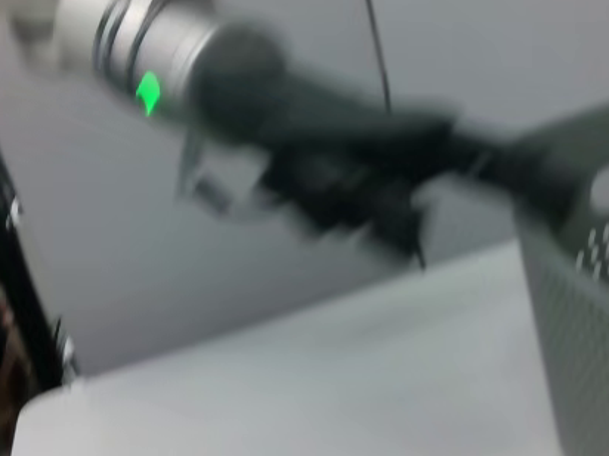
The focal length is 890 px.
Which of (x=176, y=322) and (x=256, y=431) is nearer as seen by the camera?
(x=256, y=431)

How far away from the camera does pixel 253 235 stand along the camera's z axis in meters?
0.931

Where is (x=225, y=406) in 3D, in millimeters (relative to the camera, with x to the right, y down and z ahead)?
(-63, 142, 711)

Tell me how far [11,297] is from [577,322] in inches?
40.51

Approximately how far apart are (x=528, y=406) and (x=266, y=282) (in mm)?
398

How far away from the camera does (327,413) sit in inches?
26.01

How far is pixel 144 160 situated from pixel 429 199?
1.006 feet

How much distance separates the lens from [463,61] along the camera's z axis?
0.904 metres

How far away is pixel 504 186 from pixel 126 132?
52.2 centimetres

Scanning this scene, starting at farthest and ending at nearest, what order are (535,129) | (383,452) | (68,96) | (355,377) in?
(68,96) > (355,377) > (383,452) > (535,129)

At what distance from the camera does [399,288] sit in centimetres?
83.6

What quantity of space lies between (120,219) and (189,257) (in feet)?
0.266

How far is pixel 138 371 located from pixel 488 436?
0.356 metres

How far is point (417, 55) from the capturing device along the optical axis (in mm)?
900

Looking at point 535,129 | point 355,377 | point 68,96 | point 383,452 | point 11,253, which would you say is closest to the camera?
point 535,129

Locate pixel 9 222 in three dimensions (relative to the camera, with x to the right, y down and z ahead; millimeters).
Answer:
(-416, -8, 1267)

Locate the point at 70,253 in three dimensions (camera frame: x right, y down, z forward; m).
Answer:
(-0.236, 0.025, 0.901)

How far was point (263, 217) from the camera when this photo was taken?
92.7 cm

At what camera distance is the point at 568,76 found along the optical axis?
2.979 feet

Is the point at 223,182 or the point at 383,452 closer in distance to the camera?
the point at 383,452

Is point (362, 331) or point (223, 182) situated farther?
point (223, 182)

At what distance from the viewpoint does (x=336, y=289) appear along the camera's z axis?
965 millimetres

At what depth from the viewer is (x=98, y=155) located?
87.8 cm
